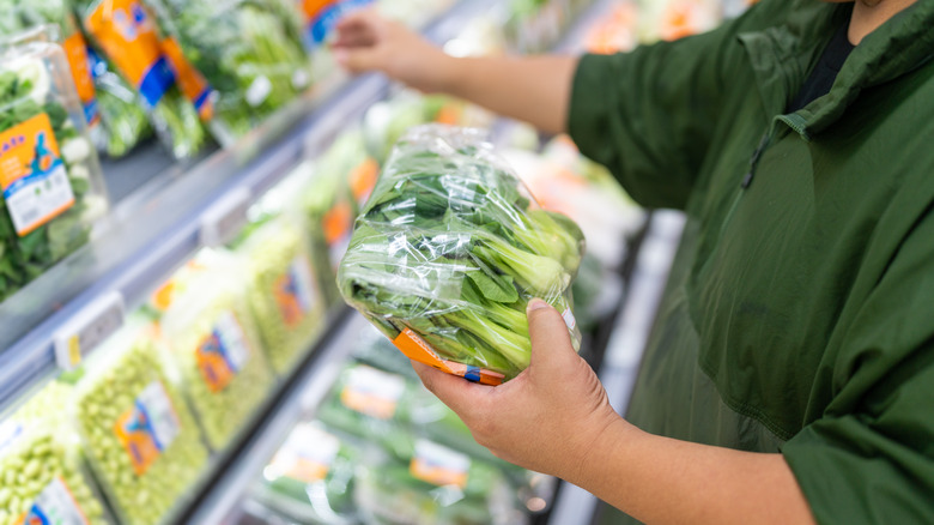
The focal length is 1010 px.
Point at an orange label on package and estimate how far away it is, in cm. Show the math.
Pixel: (441, 363)
Endpoints: (393, 339), (499, 384)
Apparent size = sqrt((499 - 393)^2 + (384 - 339)^2) = 115 px
Physical size: about 8.4 cm
Distance from the camera = focal length * physical size / apparent size = 1010 * 8.4 / 115 = 73.8 cm
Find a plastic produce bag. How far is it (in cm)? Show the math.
Pixel: (458, 257)
Endpoints: (402, 139), (513, 376)
Apparent size = sqrt((513 - 402)^2 + (376 - 139)^2) = 262 px
Physical size: about 19.2 cm
Distance from the camera = focal length * physical size / apparent size = 1010 * 19.2 / 262 = 74.0 cm
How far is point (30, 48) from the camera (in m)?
0.846
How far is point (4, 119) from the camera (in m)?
0.789
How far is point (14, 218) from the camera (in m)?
0.800
